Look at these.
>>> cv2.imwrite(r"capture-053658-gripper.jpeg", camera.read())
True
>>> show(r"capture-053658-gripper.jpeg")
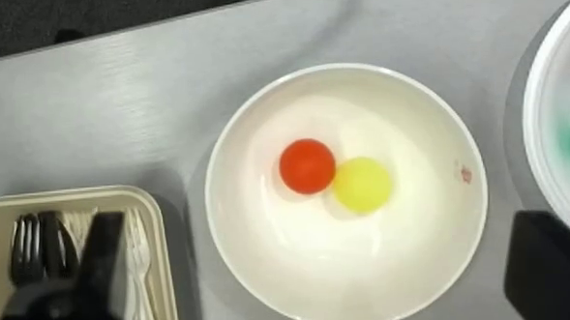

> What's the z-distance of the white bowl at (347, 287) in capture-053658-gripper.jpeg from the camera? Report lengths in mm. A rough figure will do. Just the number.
519
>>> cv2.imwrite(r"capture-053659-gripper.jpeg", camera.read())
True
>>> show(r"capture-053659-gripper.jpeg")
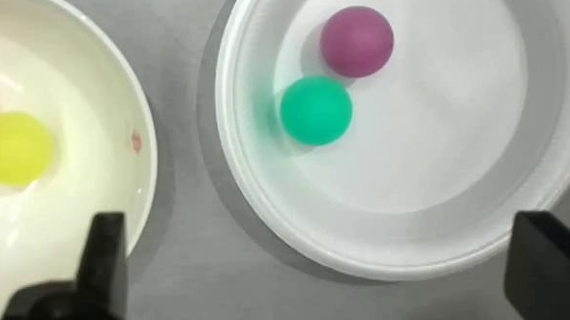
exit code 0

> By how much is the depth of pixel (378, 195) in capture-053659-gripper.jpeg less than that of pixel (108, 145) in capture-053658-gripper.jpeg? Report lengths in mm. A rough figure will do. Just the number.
104
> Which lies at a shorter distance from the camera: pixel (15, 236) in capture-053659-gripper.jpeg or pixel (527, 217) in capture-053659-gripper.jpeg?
pixel (527, 217) in capture-053659-gripper.jpeg
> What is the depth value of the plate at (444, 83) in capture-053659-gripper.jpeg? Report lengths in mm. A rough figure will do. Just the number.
444
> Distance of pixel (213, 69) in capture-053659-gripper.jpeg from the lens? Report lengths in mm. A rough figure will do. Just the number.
411
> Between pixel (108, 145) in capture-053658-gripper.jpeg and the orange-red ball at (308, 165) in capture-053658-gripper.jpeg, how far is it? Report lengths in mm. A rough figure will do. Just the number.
163
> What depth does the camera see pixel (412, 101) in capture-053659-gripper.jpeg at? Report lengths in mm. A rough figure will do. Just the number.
442
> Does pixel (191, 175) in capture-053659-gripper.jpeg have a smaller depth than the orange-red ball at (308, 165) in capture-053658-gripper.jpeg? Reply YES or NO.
YES.
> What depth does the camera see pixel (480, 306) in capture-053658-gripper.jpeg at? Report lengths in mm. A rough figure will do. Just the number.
559
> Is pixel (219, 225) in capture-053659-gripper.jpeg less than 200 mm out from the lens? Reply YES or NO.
NO.
